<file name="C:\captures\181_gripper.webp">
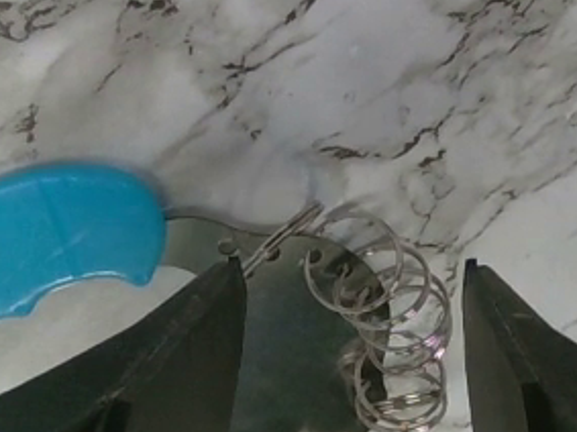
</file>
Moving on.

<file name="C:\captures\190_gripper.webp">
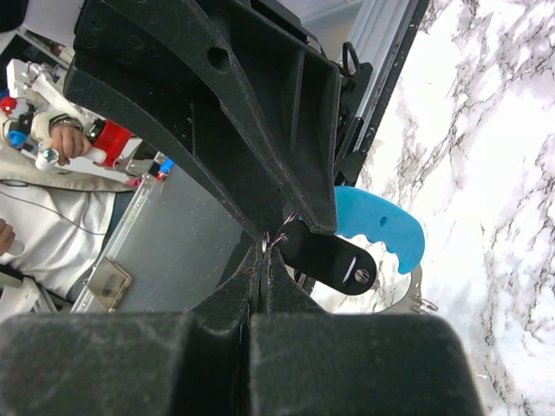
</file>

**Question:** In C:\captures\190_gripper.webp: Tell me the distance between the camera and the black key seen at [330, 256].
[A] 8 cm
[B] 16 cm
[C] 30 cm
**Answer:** [B] 16 cm

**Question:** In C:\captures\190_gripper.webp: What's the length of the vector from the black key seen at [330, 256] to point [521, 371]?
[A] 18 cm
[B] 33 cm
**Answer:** [A] 18 cm

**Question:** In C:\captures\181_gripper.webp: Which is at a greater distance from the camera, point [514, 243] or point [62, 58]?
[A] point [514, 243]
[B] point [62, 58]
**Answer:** [A] point [514, 243]

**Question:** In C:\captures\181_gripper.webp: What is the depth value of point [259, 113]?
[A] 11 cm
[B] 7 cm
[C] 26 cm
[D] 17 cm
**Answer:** [D] 17 cm

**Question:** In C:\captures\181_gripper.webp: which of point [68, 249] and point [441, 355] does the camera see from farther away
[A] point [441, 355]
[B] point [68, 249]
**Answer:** [A] point [441, 355]

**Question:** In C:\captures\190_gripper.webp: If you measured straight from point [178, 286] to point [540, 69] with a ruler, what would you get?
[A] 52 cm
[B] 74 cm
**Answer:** [A] 52 cm

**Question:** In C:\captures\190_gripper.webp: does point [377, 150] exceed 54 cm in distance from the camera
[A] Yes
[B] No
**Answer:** [B] No

